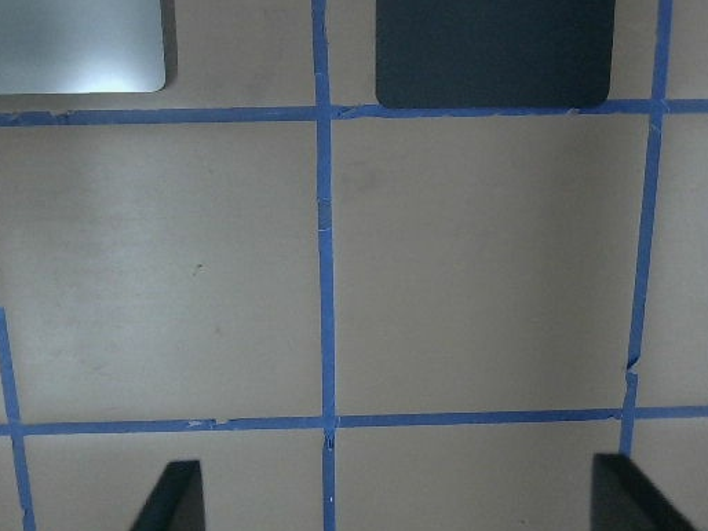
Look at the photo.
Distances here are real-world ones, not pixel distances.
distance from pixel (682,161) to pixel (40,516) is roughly 57.1 cm
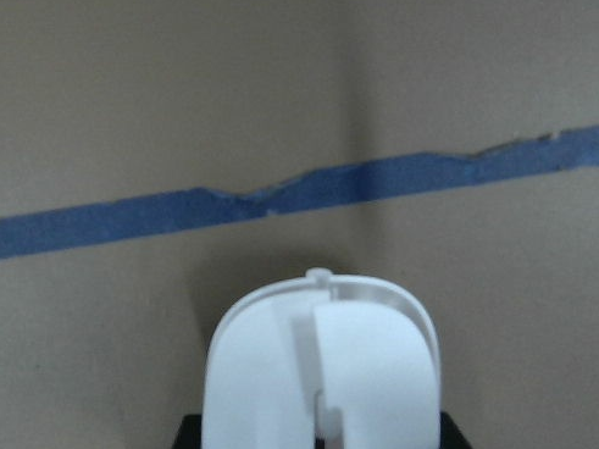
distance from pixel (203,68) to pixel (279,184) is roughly 3.2 cm
